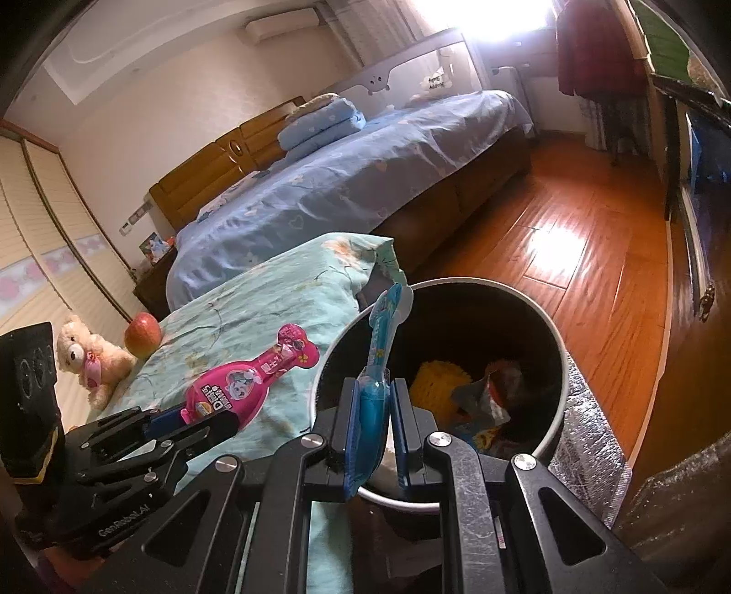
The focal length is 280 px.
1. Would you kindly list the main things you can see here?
There is a teddy bear, a red fruit, a pink toy, a round container, a blue object in the gripper, a bed and a hanging red garment.
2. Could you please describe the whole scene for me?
A black gripper holds a blue object upright in front of a round container with a dark interior and assorted items inside. To the left, a teddy bear, a red fruit and a pink toy rest on a pale green patterned cloth. Behind them are a bed with blue bedding, a shiny wooden floor and a bright window.
3. what is distance of the yellow sponge @ <439, 384> to the camera
Answer in mm. Roughly is fine.
253 mm.
4. From the camera's point of view, is pixel <549, 110> more than 3200 mm away? (Y/N)
N.
5. Is the point @ <373, 398> less than 64 mm out from the lens? (Y/N)
N.
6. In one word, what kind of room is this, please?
Bedroom
